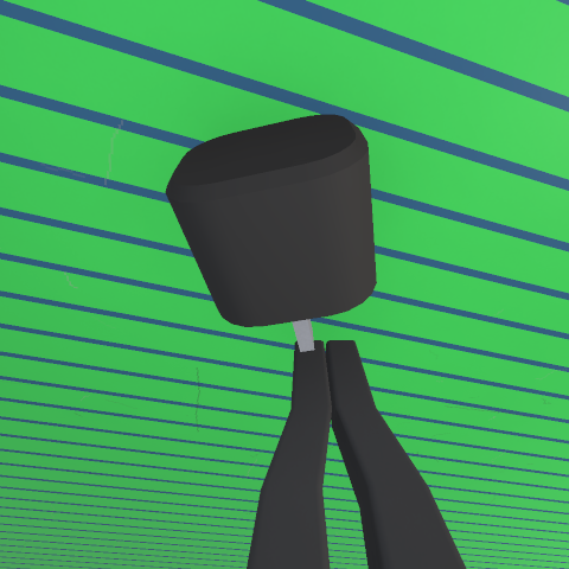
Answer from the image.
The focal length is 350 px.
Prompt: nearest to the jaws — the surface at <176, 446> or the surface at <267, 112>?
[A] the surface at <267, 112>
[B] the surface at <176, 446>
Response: A

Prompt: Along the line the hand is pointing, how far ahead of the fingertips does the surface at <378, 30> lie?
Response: 1.5 centimetres

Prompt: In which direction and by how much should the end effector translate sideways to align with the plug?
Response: left by 1.5 centimetres

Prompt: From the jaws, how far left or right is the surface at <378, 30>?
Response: right by 0.7 centimetres

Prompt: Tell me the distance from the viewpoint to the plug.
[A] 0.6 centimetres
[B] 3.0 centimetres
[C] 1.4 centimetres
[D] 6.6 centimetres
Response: D

